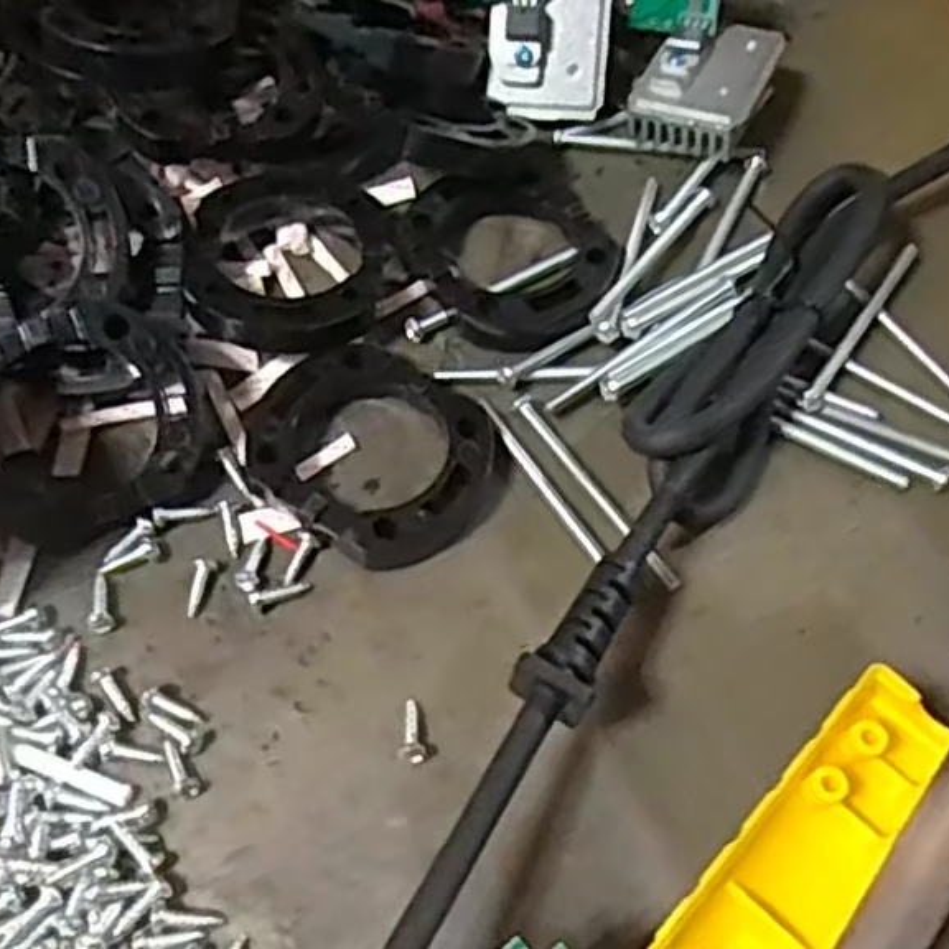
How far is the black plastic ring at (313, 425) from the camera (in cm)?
26.4
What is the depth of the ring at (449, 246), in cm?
28.9
